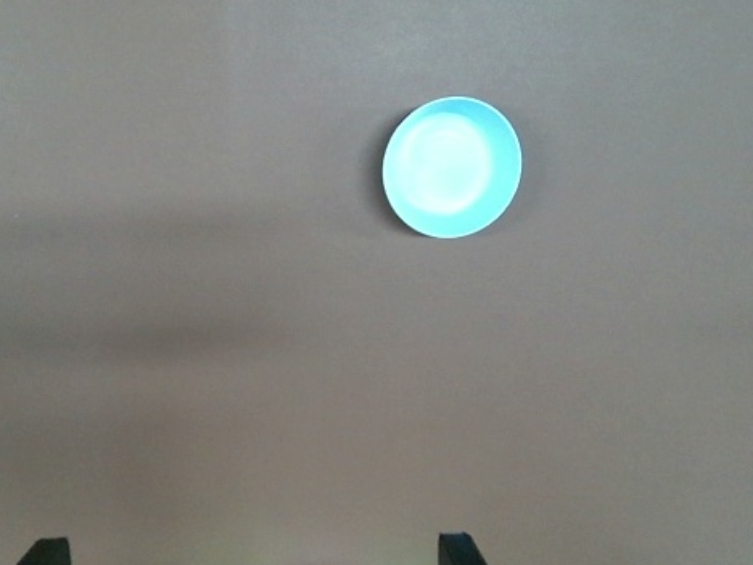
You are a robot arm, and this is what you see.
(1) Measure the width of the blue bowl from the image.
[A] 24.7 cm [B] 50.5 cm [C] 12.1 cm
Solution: C
